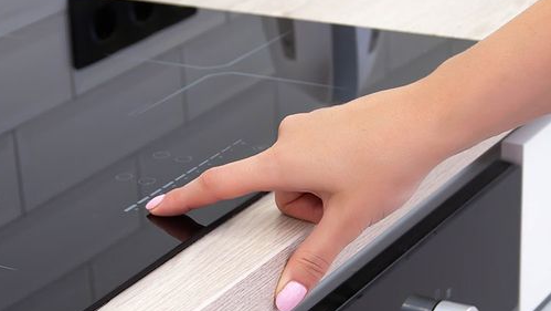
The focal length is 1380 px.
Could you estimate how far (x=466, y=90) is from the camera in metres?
0.80

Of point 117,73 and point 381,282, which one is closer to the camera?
point 381,282

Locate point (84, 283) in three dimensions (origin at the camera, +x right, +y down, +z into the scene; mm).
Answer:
(-101, 68, 726)

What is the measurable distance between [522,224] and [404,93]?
0.87 ft

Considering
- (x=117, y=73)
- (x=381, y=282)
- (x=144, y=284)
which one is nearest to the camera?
(x=144, y=284)

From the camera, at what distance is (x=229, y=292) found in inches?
28.3

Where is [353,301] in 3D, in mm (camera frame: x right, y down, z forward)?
(48, 89, 848)

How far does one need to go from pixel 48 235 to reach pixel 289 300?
0.15 m

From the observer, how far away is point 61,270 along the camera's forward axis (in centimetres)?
74

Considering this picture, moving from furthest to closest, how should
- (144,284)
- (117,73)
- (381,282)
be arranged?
(117,73), (381,282), (144,284)

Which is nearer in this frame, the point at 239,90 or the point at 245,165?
the point at 245,165

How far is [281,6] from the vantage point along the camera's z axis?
3.94 ft

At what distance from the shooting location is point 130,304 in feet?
2.32

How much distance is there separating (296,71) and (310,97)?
6cm

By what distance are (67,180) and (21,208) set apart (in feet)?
0.15

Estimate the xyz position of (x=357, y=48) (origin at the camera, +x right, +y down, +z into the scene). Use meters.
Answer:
(0.06, -0.08, 1.07)

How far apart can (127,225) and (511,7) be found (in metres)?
0.47

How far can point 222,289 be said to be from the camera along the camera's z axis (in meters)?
0.72

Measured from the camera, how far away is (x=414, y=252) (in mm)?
913

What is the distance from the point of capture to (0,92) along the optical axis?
3.48 ft

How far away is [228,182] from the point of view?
0.79 metres

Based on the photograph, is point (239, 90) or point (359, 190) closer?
point (359, 190)

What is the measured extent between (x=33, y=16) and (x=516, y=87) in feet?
1.92
